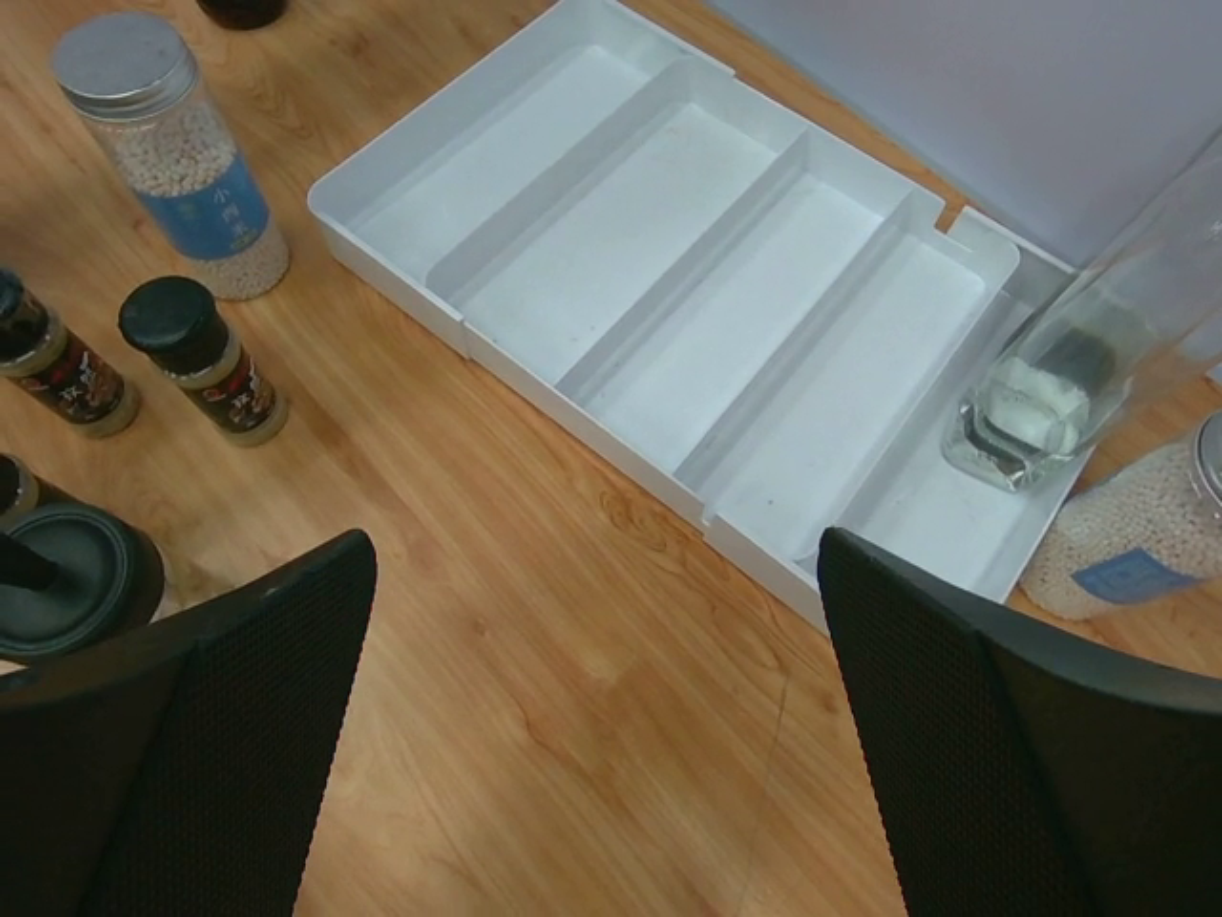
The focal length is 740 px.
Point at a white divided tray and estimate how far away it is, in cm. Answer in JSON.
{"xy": [718, 291], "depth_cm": 46.8}
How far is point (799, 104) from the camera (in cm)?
54.8
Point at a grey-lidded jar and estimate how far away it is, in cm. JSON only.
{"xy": [125, 67], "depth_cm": 32.7}
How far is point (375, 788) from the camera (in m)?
0.348
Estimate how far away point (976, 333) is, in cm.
45.6
